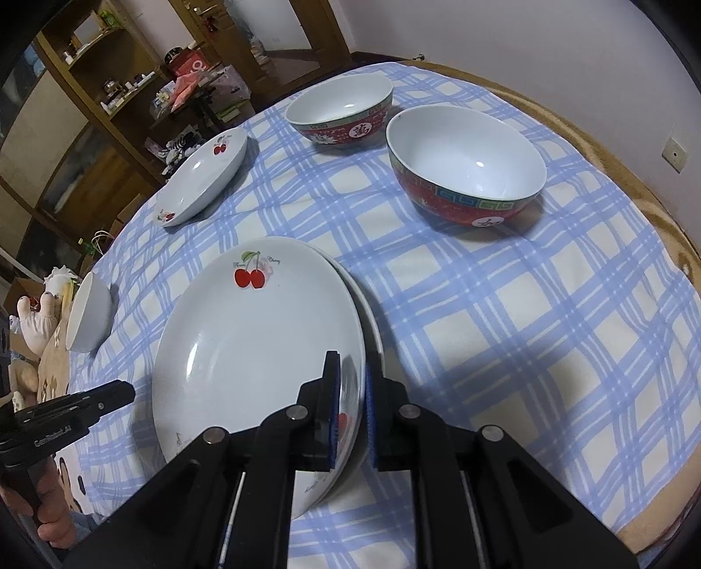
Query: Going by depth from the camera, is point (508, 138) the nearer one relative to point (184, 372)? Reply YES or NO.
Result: YES
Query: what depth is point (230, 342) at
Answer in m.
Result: 0.185 m
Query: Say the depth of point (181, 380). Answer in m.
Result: 0.177 m
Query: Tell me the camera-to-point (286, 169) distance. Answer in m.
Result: 0.261 m
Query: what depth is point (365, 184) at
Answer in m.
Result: 0.214 m
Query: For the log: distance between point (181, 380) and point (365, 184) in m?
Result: 0.221 m
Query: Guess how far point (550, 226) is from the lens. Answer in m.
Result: 0.148 m
